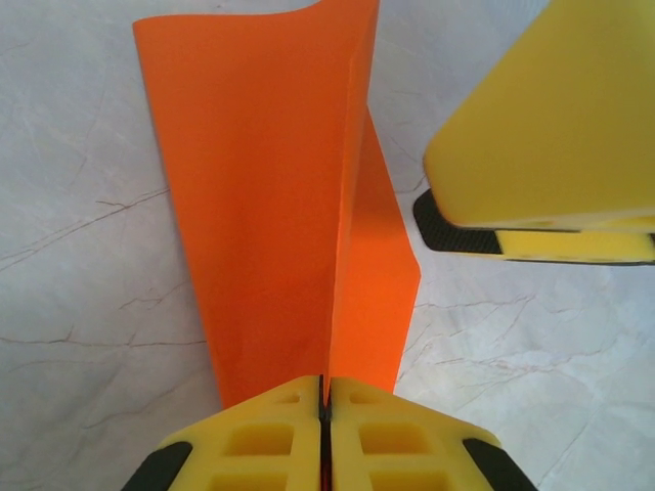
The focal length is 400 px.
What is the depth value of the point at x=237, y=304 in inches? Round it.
5 inches
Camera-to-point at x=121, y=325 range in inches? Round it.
4 inches
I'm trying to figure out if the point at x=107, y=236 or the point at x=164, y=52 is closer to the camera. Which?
The point at x=107, y=236
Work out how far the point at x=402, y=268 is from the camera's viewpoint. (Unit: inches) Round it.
7 inches
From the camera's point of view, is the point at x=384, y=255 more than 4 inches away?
Yes
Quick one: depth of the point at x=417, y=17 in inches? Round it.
9 inches
